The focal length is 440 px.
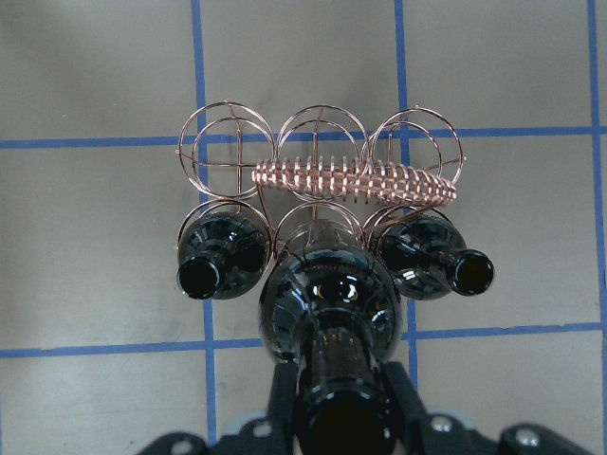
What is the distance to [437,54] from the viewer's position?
51.8cm

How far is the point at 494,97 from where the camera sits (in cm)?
52.1

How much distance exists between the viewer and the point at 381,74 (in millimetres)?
515

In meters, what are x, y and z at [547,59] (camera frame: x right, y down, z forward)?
(0.287, -0.199, 0.524)

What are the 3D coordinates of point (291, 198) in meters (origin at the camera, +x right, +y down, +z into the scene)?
(-0.020, -0.030, 0.511)

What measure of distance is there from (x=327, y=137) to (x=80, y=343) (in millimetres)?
370

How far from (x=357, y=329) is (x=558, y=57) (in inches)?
20.20

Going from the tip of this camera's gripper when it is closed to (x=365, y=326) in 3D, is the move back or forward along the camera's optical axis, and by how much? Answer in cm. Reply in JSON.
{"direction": "forward", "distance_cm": 2.5}

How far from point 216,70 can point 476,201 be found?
34.1 cm

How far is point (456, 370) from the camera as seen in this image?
520 millimetres

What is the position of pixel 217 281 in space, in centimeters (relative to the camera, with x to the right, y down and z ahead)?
(-5.3, 3.3, 25.6)

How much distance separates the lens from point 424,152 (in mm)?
519

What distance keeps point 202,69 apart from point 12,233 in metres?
0.29

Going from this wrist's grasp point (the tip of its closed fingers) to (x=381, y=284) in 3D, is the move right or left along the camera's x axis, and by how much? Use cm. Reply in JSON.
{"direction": "right", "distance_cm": 2.4}

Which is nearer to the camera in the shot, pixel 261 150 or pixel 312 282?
pixel 312 282

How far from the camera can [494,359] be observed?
52.2 cm

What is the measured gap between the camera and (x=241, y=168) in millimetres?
507

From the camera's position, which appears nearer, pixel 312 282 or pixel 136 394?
pixel 312 282

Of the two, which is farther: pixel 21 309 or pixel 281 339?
pixel 21 309

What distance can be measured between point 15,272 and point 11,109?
0.610ft

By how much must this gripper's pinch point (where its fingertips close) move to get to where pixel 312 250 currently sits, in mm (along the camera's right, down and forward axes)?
(-9, -47, 61)

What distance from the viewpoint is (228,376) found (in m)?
0.51

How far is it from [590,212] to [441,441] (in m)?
0.53

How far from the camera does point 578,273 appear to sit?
1.729 ft

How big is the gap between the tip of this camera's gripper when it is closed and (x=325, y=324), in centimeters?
2.4
